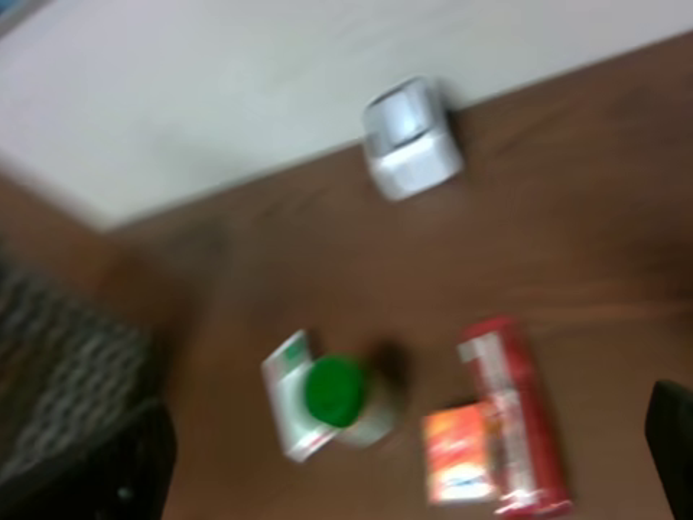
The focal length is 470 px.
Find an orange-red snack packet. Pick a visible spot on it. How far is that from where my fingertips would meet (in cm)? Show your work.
Where the fingertips would meet: at (399, 430), depth ≈ 9.5 cm
Orange-red snack packet: at (459, 481), depth ≈ 37.5 cm
Forward = object depth - fingertip depth = 37.5 - 9.5 = 28.0 cm
Right of the fingertips ≈ 4.8 cm
Down from the fingertips ≈ 14.5 cm
Total distance = √(forward² + right² + down²) = √(28.0² + 4.8² + 14.5²) = 31.9 cm
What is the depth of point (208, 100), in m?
0.696
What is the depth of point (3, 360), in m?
0.496
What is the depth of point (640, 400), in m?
0.366
